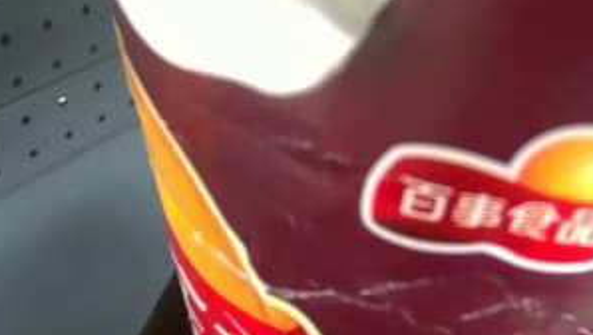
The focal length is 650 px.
Q1. Quick one: depth of the point at x=18, y=316? Reply in plain English.
A1. It's 31.7 cm away.

Q2. please estimate depth for the point at x=64, y=286
Reply in plain English.
A2. The camera is 33.4 cm from the point at x=64, y=286.

Q3. What depth would a depth sensor at the camera report for the point at x=64, y=266? Reply in plain English.
A3. 34.3 cm, roughly.

Q4. Depth to the point at x=6, y=146, please. Reply in plain English.
A4. Its depth is about 36.9 cm.

Q5. Depth estimate for the point at x=20, y=312, please. Reply in plain English.
A5. Approximately 31.8 cm.

Q6. Estimate depth: the point at x=2, y=250. Reply in plain English.
A6. Looks like 34.8 cm.

